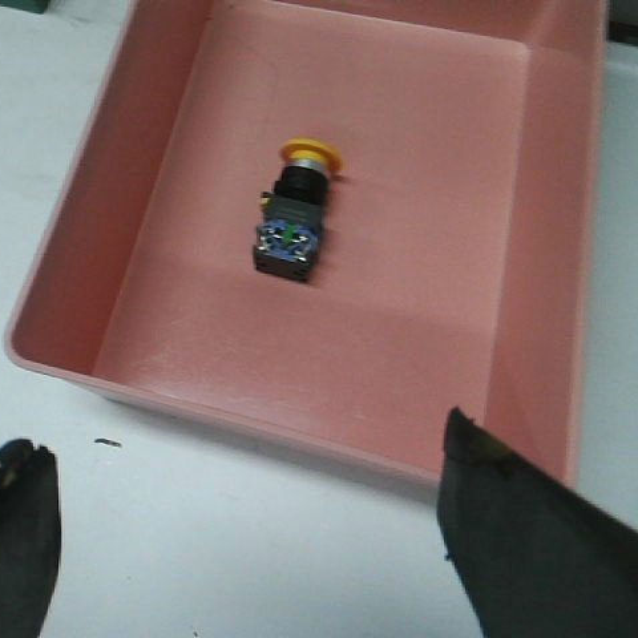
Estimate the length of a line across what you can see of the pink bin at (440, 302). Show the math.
True size ≈ 23.7 cm
Edge pixels: (56, 208), (588, 244)
Size in pixels = √((588 − 56)² + (244 − 208)²) = 533 px
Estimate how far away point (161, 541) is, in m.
0.349
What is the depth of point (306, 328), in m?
0.380
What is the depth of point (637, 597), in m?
0.064
